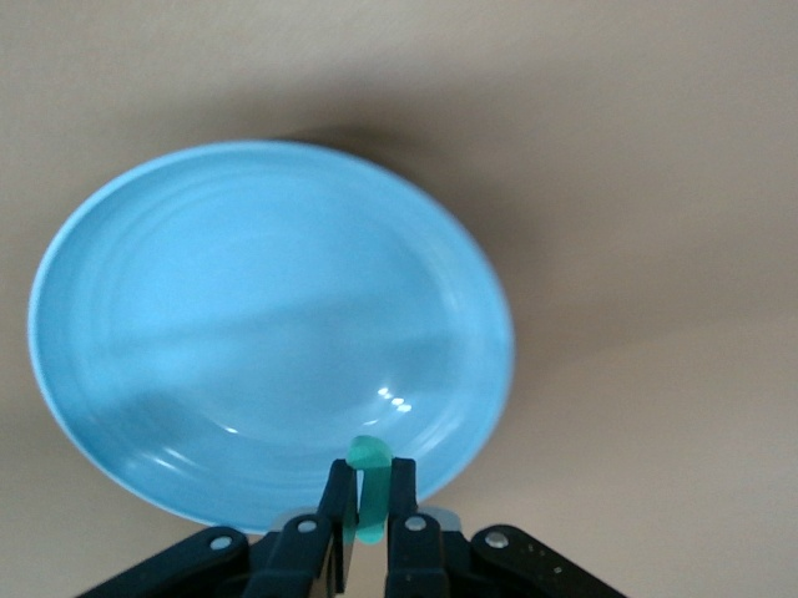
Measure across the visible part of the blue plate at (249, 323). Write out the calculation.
Actual size ≈ 19.4 cm
Edges: (37, 381), (498, 282)
Size in the image = √((498 - 37)² + (381 - 282)²) = 472 px
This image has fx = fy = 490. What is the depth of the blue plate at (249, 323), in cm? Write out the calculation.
Distance = focal length × actual size / size in the image = 490 × 19.4 / 472 = 20.1 cm
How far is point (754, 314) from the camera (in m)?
0.245
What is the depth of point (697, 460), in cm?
28.9
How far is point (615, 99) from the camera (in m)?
0.192
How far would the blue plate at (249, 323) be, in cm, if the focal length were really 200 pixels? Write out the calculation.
Distance = focal length × actual size / size in the image = 200 × 19.4 / 472 = 8.2 cm
